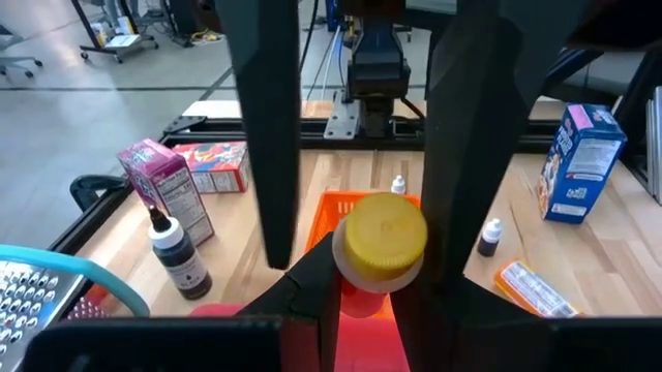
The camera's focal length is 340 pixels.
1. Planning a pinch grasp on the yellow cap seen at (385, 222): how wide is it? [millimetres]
16
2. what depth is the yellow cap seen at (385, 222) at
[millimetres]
66
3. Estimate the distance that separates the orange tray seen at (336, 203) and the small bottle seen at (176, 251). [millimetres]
174
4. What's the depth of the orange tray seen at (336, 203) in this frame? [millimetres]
388
